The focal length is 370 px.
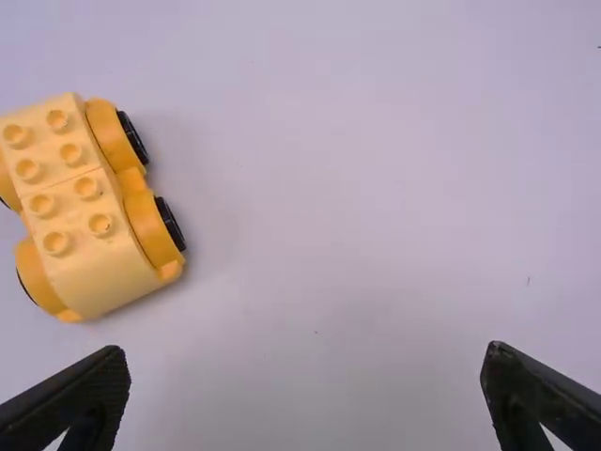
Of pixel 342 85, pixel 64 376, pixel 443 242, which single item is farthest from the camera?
pixel 342 85

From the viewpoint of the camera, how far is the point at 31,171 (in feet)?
0.453

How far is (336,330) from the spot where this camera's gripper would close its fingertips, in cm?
8.2

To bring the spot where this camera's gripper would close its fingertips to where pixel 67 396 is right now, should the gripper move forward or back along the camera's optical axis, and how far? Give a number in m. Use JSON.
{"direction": "back", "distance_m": 0.023}

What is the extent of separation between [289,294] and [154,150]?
0.102 m

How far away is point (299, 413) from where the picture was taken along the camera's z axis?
16.2 cm

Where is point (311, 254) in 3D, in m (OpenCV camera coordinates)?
(0.005, 0.012, 0.183)

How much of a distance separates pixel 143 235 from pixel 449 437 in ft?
0.524

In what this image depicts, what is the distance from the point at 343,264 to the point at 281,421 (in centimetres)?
7.7

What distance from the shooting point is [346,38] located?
224mm

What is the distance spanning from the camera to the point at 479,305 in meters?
0.185

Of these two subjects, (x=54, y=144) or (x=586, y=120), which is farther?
(x=586, y=120)

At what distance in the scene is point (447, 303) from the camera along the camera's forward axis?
0.183m

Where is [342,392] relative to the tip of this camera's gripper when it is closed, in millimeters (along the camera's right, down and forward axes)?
(18, 39, 72)

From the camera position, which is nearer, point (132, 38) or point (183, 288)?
point (183, 288)

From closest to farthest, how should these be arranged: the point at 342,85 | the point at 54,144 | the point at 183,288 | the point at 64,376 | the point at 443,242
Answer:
the point at 64,376 → the point at 54,144 → the point at 183,288 → the point at 443,242 → the point at 342,85

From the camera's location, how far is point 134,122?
194mm

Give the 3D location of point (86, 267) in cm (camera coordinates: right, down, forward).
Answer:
(-7.9, 1.4, 13.4)

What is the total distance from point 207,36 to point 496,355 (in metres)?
0.216

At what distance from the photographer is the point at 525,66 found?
23.3cm

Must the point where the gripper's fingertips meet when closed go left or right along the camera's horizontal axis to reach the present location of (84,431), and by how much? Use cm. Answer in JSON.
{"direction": "left", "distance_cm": 4.9}

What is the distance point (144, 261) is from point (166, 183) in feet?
0.192

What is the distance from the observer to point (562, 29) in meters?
0.246

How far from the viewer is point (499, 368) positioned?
0.087m

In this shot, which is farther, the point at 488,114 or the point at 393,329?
the point at 488,114

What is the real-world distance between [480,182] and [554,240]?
5.0 cm

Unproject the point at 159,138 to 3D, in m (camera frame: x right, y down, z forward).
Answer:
(-0.075, -0.048, 0.192)
